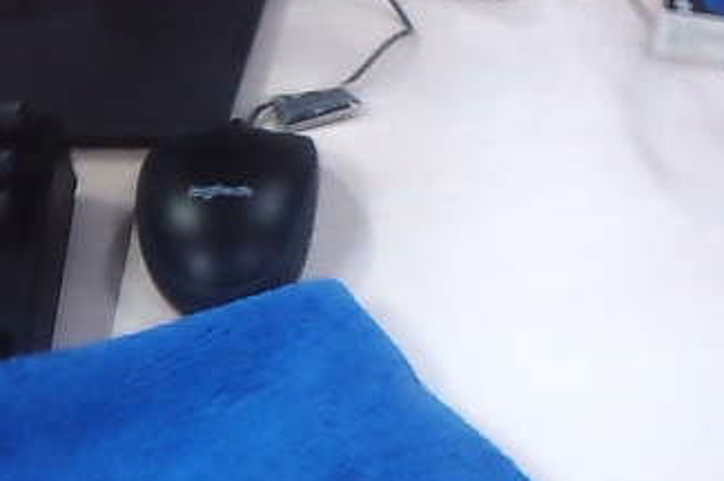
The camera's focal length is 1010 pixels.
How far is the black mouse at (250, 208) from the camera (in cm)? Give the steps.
Physical size ~ 6.0 cm
Opposite edges: (138, 237), (317, 191)
Size in the image = sqrt((317 - 138)**2 + (237 - 191)**2) = 185 px
Depth = focal length * physical size / size in the image = 1010 * 6.0 / 185 = 32.8 cm
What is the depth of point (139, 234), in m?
0.325
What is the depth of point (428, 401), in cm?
27.4
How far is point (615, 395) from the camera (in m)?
0.298
